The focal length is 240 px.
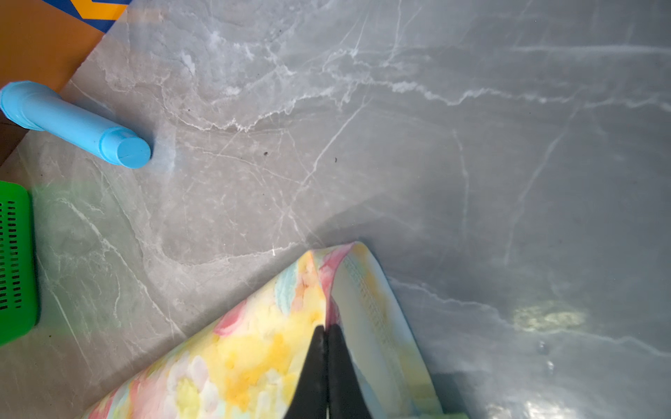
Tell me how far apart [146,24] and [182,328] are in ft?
0.823

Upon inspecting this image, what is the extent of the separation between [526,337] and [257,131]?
16.7cm

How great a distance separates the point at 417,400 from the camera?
0.104m

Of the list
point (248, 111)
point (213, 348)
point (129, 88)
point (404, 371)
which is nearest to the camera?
point (404, 371)

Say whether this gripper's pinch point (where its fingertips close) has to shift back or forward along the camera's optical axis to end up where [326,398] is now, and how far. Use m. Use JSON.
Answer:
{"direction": "back", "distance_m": 0.031}

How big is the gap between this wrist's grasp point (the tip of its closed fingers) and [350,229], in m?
0.050

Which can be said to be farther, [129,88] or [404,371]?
[129,88]

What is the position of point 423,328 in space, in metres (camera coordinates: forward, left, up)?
(0.109, -0.044, -0.054)

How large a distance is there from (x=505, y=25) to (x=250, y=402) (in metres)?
0.204

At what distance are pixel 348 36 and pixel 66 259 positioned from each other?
1.291ft

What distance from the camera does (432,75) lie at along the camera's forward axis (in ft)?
0.354

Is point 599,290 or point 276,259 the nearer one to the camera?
point 599,290

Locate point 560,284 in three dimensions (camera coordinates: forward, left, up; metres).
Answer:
(0.088, -0.087, -0.029)

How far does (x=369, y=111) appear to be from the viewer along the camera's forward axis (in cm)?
12.1

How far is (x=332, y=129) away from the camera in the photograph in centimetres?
13.0

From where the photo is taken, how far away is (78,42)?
28.9cm

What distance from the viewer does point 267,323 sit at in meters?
0.122

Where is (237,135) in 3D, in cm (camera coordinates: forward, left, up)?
(16.2, 6.2, 4.4)

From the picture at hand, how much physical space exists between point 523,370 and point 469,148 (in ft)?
0.282

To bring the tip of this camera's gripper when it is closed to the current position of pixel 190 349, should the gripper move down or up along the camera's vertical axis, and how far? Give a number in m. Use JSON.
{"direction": "down", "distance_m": 0.036}

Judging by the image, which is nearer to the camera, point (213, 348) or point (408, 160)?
point (408, 160)

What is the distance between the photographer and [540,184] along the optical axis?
0.091m

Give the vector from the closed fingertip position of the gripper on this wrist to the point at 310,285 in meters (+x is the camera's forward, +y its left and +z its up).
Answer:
(0.016, 0.007, 0.014)

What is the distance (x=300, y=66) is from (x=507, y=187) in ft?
0.399

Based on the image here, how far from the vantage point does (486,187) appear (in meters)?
0.099

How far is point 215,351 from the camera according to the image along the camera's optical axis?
0.134 meters

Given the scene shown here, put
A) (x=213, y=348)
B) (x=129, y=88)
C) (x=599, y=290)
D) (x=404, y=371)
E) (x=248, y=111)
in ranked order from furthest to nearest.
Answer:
(x=129, y=88) → (x=248, y=111) → (x=213, y=348) → (x=404, y=371) → (x=599, y=290)
